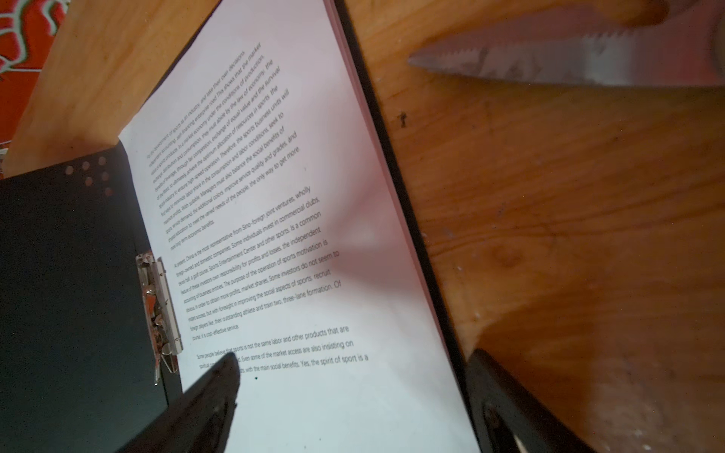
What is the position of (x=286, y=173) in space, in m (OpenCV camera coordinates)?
(-0.037, -0.024, 0.138)

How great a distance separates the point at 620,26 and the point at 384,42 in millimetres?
75

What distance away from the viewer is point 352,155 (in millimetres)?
118

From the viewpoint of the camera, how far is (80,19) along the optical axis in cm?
27.9

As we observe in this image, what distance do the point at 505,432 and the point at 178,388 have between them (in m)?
0.240

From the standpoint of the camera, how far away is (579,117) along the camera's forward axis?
0.079 meters

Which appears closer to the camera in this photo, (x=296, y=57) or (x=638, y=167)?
(x=638, y=167)

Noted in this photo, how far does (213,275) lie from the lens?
0.176 m

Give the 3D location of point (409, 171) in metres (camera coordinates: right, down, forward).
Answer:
(0.023, -0.019, 0.106)

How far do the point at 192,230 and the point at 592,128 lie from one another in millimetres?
224

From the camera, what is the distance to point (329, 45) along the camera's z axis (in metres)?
0.121

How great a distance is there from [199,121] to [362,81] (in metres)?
0.127

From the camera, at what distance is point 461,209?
3.81 inches

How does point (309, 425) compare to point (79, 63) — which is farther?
point (79, 63)

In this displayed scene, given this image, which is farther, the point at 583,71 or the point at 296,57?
the point at 296,57

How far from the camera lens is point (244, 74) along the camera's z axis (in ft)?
0.495

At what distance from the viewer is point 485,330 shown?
3.72 inches
